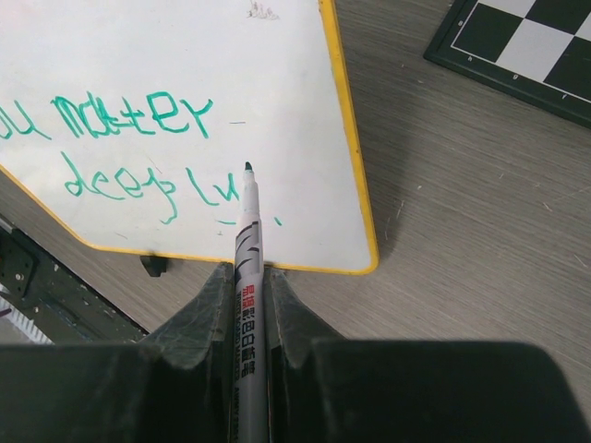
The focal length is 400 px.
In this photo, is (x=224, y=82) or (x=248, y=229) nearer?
(x=248, y=229)

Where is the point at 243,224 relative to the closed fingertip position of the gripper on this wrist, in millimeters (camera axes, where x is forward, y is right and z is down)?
(3, -3, -19)

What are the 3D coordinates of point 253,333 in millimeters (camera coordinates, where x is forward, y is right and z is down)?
(110, -12, 31)

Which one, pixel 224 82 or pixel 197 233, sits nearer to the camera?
pixel 224 82

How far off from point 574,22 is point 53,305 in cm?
63.4

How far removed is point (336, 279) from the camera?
1.288 ft

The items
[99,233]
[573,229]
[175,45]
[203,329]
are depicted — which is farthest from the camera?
[99,233]

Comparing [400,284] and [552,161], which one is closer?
[552,161]

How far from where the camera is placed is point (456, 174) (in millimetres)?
354

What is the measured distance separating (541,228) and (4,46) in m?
0.41

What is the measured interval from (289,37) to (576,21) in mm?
236

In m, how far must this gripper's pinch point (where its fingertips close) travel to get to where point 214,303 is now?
0.04

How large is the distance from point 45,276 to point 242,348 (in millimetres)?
539

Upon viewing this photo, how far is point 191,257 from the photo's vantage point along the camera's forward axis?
41.2 cm

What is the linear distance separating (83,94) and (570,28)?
0.35m

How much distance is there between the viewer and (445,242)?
1.179ft

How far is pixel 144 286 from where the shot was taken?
470mm

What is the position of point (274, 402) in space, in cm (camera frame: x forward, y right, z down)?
(8.5, -0.5, 3.9)

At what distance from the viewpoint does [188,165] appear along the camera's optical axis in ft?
0.96

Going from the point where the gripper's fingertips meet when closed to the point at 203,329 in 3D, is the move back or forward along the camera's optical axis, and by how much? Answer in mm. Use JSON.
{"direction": "back", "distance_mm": 63}

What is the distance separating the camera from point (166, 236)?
391mm

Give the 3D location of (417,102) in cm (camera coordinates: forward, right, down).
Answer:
(36.0, 10.6, -10.4)

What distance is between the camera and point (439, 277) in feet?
1.19

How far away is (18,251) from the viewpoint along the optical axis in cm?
53.2

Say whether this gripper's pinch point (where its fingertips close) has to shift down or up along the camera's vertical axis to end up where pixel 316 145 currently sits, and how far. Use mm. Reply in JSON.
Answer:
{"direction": "up", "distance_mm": 67}

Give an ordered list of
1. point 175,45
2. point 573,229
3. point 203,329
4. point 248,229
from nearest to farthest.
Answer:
point 203,329, point 248,229, point 175,45, point 573,229

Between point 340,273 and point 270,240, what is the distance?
8.5 centimetres
